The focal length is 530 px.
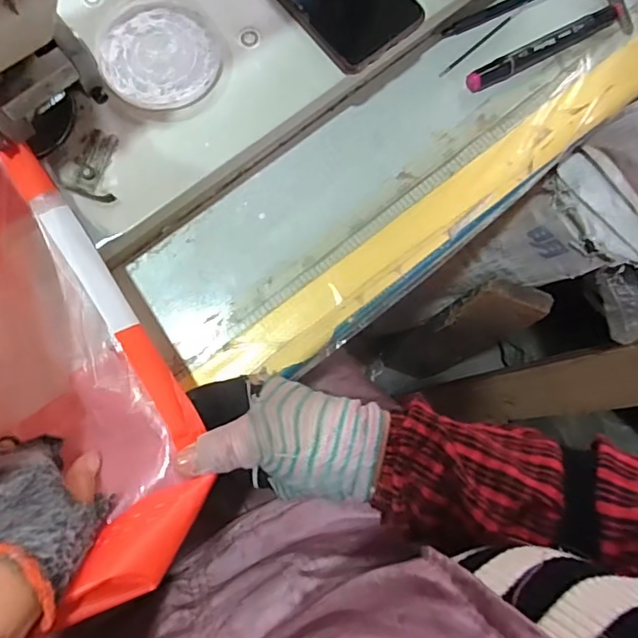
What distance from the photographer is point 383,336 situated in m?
1.043

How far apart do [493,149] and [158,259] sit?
293 mm

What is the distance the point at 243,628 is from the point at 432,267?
299mm

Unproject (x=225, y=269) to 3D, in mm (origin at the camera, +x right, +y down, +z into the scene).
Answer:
(-76, -40, 417)

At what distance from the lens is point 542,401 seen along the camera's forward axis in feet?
2.542

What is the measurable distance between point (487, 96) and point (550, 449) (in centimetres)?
29.8

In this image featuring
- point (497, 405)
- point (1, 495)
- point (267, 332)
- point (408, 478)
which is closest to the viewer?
point (1, 495)

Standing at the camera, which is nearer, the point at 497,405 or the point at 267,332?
the point at 267,332

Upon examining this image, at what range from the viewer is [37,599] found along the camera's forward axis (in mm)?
249

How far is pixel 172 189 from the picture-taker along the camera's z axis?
1.194ft

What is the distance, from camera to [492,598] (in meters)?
0.234

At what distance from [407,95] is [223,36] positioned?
16.5cm

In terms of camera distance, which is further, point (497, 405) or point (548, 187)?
point (497, 405)

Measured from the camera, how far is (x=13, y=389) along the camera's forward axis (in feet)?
1.246

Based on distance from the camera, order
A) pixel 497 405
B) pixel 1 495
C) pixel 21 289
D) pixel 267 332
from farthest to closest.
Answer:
pixel 497 405, pixel 267 332, pixel 21 289, pixel 1 495

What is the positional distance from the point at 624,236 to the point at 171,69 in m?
0.431

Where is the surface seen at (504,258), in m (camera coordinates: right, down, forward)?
(0.219, -0.074, 0.642)

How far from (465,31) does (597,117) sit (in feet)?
0.448

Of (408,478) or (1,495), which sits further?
(408,478)

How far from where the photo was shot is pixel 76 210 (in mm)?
354

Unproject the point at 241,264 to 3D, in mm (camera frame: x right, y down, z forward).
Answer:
(-63, -44, 418)

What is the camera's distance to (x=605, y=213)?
1.674 feet

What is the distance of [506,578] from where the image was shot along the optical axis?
25.4 cm
